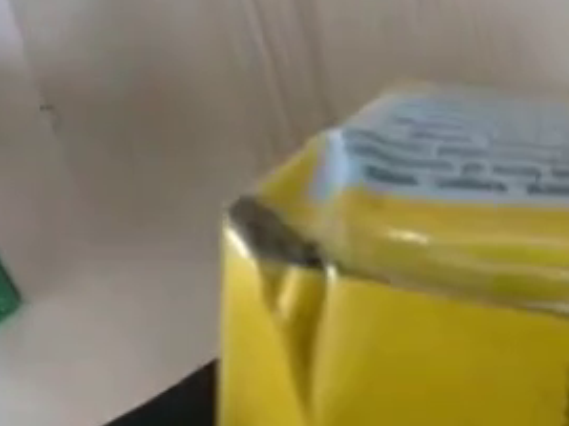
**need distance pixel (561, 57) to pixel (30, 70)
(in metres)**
Looks like 0.122 metres.

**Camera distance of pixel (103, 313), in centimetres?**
It's 18.5 centimetres away.

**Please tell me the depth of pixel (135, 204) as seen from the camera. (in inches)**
About 6.9 inches.

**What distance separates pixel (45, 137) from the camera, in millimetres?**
About 176 millimetres from the camera.

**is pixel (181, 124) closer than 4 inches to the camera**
no

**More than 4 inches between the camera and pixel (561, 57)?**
yes

